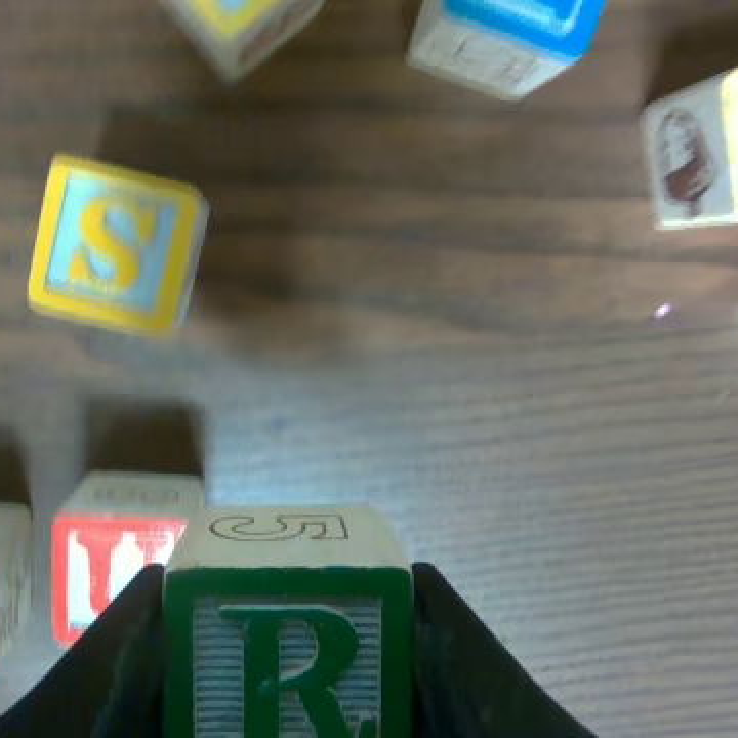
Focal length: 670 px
How much jaw opening does the yellow cube @ (121,224) require?
A. 0.7 inches B. 1.2 inches C. 0.4 inches
B
What's the camera's distance to the yellow cube @ (121,224)?
A. 5.2 inches B. 9.0 inches
A
